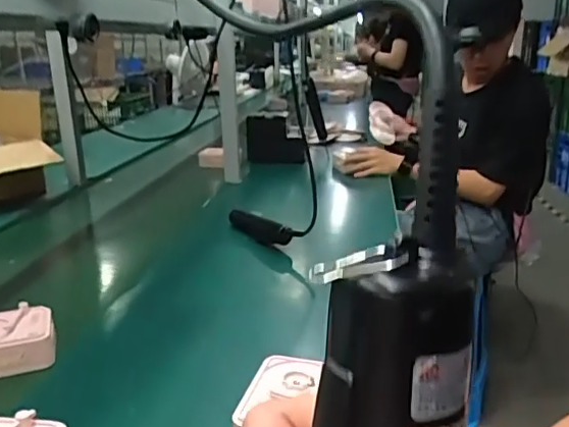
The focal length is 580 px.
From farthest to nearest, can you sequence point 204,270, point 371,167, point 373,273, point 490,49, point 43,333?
1. point 371,167
2. point 490,49
3. point 204,270
4. point 43,333
5. point 373,273

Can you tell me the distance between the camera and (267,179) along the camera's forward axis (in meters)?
1.621

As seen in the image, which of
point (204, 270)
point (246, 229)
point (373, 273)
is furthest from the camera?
point (246, 229)

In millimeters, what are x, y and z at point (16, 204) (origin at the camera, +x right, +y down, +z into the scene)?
(-660, -22, 1423)

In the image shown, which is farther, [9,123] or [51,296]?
[9,123]

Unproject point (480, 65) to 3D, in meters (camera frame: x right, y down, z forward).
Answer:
(0.489, -0.367, 1.457)

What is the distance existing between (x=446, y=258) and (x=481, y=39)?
1.425m

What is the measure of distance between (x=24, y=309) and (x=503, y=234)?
1.259m

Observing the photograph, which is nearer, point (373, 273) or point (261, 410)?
point (373, 273)

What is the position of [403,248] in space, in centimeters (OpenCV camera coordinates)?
(3.0, 0.9, 14.6)

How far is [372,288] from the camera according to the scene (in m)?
0.140

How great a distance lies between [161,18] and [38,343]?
1.888 ft

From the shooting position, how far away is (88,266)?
4.098ft

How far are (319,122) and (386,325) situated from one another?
6.264ft

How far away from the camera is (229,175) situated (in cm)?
182.6

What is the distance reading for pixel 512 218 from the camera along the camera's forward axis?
1.568 metres

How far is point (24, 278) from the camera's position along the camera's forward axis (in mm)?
1155

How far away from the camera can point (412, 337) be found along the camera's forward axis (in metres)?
0.135

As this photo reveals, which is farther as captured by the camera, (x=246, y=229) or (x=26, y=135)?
(x=26, y=135)

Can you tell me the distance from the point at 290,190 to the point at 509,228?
0.614 metres

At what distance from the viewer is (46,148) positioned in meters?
1.367

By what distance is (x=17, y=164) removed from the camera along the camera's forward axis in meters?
1.348

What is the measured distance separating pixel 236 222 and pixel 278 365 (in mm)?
590
